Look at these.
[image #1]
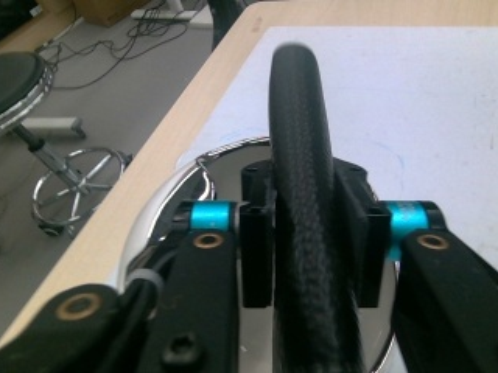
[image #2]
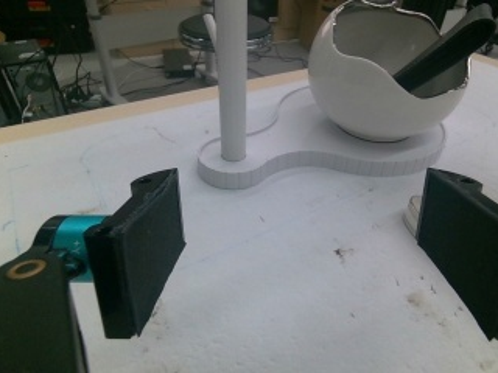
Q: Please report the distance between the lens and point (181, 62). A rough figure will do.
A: about 209 cm
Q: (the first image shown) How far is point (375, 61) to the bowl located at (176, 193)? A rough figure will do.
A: about 31 cm
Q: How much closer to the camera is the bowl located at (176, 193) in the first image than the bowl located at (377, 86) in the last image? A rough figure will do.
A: 10 cm
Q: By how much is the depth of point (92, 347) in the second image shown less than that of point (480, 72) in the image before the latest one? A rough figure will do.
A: 14 cm
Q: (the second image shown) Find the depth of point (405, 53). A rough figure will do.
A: about 32 cm
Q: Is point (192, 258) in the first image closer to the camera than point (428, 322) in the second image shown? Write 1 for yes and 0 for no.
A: 1
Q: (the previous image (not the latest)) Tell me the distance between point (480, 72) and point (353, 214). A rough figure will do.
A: about 32 cm
